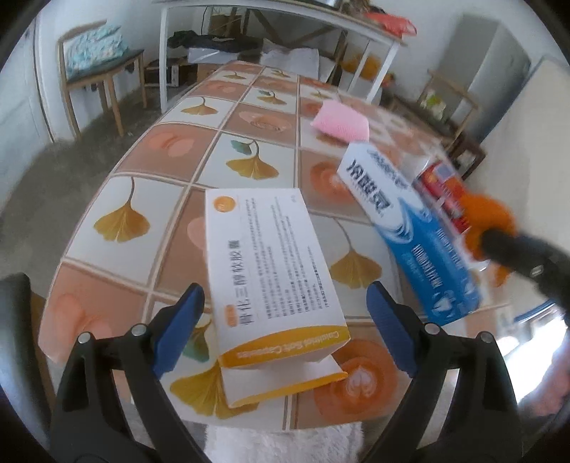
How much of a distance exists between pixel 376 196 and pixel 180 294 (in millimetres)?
187

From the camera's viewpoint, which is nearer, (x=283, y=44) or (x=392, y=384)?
(x=392, y=384)

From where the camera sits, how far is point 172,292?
0.418 ft

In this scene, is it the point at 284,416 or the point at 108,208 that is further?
the point at 108,208

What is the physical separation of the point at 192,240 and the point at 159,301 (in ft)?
0.170

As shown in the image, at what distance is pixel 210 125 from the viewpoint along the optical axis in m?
0.242

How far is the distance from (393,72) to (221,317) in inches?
97.72

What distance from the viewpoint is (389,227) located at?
7.55 inches

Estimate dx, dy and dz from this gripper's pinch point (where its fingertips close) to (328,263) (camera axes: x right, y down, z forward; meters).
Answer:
(0.035, -0.006, 0.042)

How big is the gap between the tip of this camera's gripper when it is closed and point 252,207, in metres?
0.055

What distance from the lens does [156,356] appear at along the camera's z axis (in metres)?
0.057

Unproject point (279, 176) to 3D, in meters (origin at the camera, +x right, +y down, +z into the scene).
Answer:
(-0.007, -0.052, 0.219)

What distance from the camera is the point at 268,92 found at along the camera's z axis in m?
0.355

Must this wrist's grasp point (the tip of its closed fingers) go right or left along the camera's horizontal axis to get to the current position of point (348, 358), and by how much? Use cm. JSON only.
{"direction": "right", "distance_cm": 4.3}

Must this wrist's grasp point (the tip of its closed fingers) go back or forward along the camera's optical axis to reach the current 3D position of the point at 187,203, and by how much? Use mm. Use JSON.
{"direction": "forward", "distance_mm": 40}

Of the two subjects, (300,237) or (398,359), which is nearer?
(398,359)

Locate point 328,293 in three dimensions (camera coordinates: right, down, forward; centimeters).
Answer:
(2.4, 3.8, 12.2)

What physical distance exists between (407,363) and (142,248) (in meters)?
0.172

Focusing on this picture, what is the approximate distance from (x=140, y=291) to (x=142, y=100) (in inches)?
63.70

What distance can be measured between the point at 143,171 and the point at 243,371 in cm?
19.1

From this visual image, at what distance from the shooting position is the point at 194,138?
221 millimetres

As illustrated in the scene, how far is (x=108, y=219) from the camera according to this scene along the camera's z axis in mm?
137

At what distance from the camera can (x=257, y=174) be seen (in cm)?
21.3

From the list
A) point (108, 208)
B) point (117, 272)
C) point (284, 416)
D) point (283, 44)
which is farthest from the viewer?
point (283, 44)

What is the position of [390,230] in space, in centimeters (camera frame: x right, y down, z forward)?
(9.9, 0.3, 19.1)

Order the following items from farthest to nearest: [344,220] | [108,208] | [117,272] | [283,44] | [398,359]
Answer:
[283,44] → [344,220] → [108,208] → [117,272] → [398,359]

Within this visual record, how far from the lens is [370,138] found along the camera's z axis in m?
0.338
